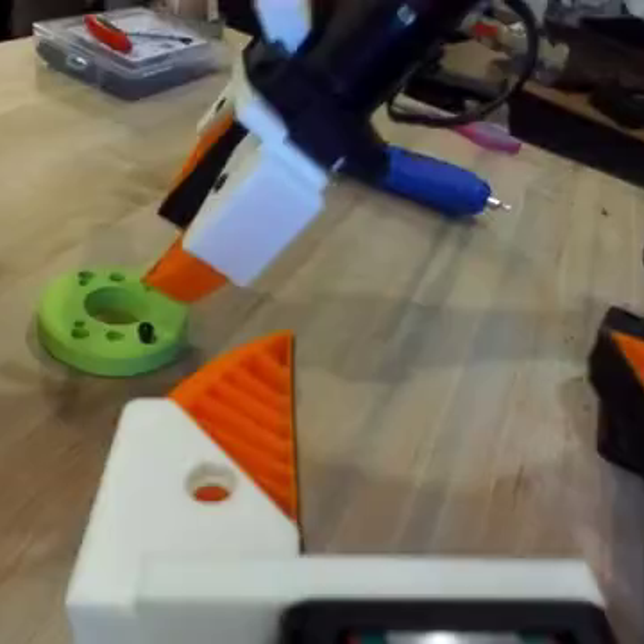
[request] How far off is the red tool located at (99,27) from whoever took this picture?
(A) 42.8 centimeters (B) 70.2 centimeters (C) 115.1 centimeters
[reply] B
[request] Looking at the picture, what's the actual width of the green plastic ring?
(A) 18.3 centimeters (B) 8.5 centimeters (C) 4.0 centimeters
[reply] B
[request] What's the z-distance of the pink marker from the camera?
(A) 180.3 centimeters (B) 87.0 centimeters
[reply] B
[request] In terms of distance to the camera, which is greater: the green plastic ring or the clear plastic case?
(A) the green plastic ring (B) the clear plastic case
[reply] B
